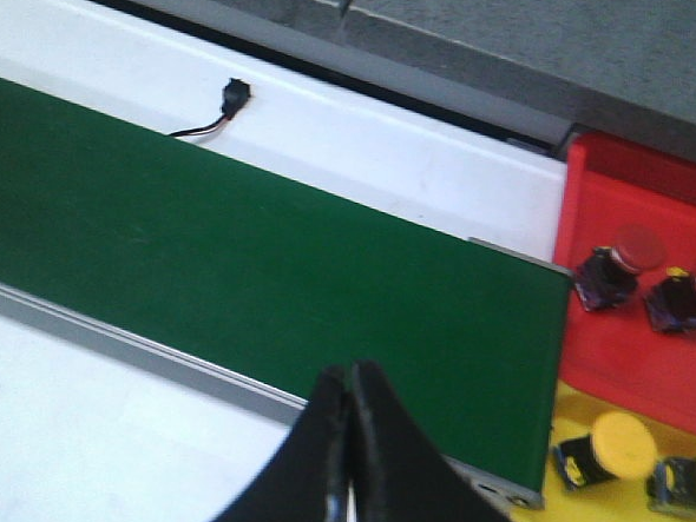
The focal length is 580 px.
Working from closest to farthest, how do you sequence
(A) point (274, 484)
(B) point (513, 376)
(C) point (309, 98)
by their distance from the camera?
1. (A) point (274, 484)
2. (B) point (513, 376)
3. (C) point (309, 98)

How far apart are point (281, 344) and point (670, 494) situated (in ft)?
0.866

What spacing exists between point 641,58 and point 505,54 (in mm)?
121

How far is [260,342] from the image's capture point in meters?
0.359

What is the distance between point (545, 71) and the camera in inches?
18.66

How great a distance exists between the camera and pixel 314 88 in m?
0.566

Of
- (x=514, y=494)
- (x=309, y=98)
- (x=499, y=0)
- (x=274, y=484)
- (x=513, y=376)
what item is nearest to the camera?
(x=274, y=484)

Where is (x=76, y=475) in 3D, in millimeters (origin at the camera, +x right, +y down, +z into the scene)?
(-173, 137, 375)

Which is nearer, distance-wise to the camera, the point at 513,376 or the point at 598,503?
the point at 513,376

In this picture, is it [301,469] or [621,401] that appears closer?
[301,469]

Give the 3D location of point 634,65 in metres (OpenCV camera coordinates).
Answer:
(0.240, -0.164, 0.490)

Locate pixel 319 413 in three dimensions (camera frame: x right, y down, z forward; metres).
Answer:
(-0.005, 0.024, 0.092)

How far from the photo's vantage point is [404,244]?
15.95 inches

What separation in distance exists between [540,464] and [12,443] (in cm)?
33.1

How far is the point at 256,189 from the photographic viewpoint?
41.4 cm

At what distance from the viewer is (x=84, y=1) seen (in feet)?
1.941

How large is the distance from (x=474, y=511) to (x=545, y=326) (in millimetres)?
339

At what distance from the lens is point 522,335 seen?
38.1 centimetres

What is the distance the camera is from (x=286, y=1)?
50.1 cm

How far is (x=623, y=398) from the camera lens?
40.5 centimetres

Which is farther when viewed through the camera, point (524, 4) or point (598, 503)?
point (524, 4)

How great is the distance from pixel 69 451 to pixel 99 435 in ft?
0.066

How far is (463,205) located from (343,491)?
0.457m
